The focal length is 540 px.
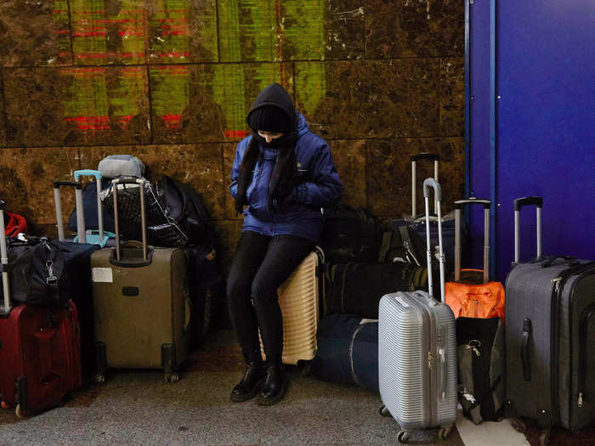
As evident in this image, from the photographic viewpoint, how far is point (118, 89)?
3.72 meters

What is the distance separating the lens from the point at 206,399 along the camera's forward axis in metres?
2.72

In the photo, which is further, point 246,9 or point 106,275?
point 246,9

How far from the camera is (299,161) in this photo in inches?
115

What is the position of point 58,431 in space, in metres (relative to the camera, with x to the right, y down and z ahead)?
(-1.06, 0.93, 2.42)

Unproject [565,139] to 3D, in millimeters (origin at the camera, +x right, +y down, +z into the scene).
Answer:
(1290, -401, 2611)

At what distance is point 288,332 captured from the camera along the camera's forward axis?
2932mm

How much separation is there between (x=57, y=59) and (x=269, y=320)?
2410 millimetres

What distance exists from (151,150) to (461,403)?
257 centimetres

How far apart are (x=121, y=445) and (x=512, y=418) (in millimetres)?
1705

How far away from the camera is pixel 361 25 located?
3.64 metres

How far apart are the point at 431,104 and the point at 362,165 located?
2.05 ft

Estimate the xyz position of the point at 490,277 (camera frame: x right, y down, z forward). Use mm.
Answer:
(1137, 320, 3193)

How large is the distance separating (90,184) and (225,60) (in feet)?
4.07

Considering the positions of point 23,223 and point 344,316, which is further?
point 23,223

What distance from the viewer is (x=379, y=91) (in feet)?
12.2

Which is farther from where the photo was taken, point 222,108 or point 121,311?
point 222,108

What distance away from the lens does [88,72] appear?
371cm

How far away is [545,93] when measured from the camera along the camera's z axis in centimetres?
272

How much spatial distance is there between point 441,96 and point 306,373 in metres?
2.07

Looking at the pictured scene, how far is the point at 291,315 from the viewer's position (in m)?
2.92
